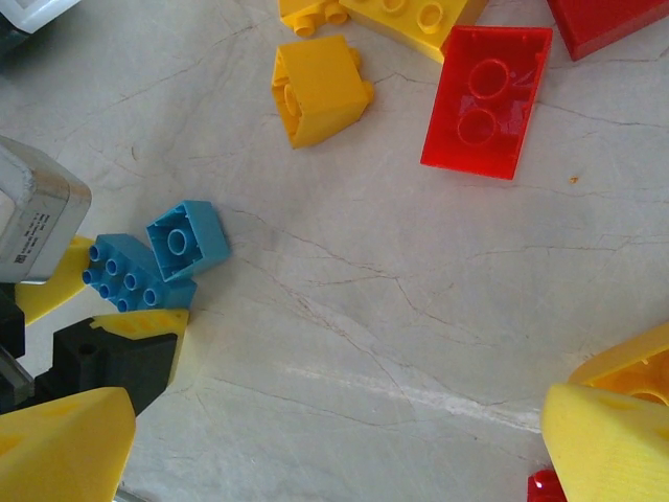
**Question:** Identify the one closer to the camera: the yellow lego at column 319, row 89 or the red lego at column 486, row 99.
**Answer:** Comparing the yellow lego at column 319, row 89 with the red lego at column 486, row 99, the nearer to the camera is the red lego.

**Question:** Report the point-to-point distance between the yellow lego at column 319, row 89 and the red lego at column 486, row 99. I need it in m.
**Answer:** The yellow lego at column 319, row 89 and the red lego at column 486, row 99 are 0.06 m apart.

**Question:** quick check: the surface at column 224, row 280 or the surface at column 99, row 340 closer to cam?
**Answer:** Looking at the surface at column 224, row 280 and the surface at column 99, row 340, what sits nearer the lens is the surface at column 99, row 340.

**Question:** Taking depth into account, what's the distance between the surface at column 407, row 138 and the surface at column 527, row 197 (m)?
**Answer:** The distance from the surface at column 407, row 138 to the surface at column 527, row 197 is 0.05 m.

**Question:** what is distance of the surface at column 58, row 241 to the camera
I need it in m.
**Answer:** Relative to the camera, the surface at column 58, row 241 sits at a depth of 0.16 m.

